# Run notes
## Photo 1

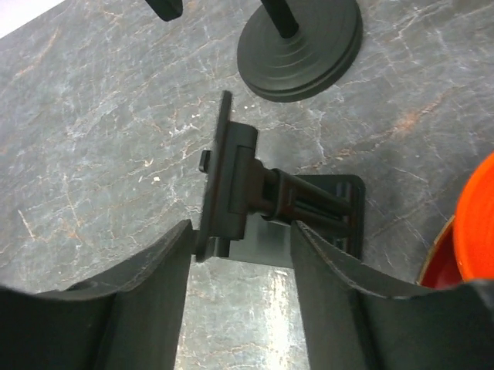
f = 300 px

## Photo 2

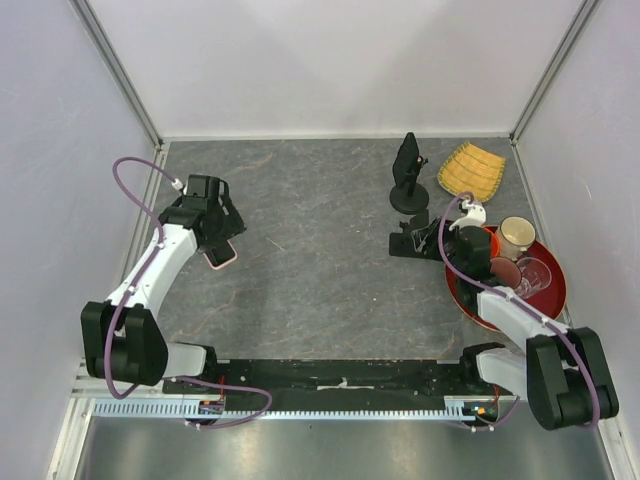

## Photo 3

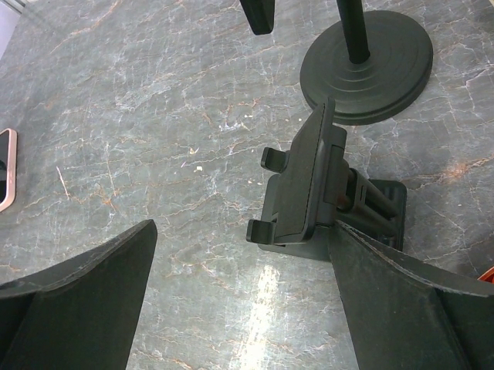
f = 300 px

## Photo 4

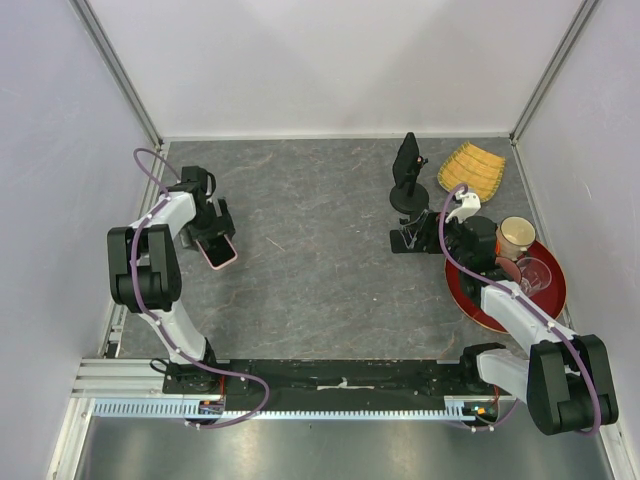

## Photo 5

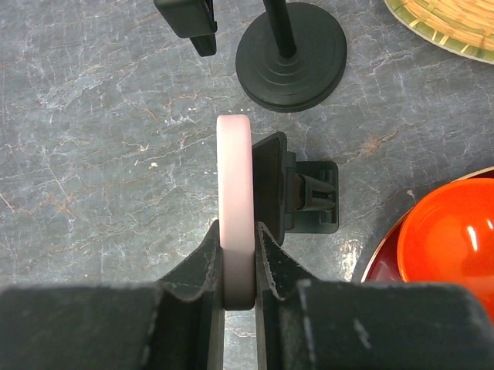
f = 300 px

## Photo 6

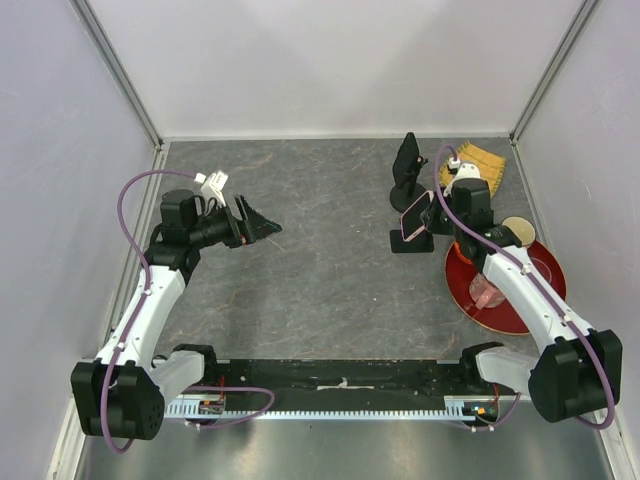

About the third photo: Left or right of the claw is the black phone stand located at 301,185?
Confirmed: right.

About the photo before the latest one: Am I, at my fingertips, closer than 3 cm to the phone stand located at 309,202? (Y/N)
N

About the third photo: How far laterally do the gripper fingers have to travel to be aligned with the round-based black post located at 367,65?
Maybe 11 cm right.

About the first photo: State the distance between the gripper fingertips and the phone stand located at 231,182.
Around 3 cm to the phone stand located at 231,182.

